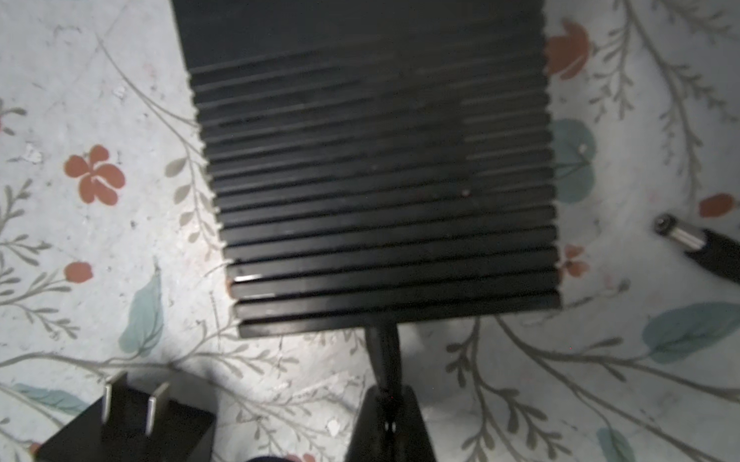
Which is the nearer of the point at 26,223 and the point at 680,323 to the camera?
the point at 680,323

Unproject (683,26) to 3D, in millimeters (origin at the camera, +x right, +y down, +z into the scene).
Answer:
(72, -44, 70)

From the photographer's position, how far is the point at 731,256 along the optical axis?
7.5cm

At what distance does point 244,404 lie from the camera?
0.363 ft

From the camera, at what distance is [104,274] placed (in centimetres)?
10.7

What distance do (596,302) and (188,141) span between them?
0.118m

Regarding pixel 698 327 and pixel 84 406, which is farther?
pixel 84 406

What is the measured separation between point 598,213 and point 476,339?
4.5cm

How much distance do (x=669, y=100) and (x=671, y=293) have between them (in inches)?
1.83

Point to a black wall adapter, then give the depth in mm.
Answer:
[121,456], 95 mm

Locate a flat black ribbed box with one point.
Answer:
(370, 156)

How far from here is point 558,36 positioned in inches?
2.94

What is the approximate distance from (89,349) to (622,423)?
163mm

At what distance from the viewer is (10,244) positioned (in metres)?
0.109

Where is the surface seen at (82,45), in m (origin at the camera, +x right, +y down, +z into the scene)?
(-0.076, -0.046, 0.092)

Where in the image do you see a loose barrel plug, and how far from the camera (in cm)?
(696,243), 7.6 cm

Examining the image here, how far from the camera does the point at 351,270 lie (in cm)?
6.5

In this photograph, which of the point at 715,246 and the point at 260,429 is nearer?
the point at 715,246

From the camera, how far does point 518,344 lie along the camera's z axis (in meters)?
0.094

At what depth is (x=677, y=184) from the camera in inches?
3.07
